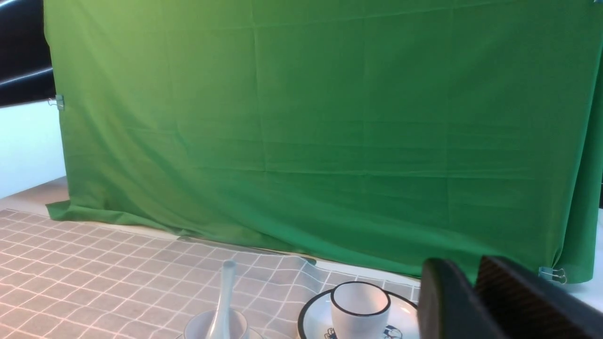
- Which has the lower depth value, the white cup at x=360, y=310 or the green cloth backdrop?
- The white cup, I think.
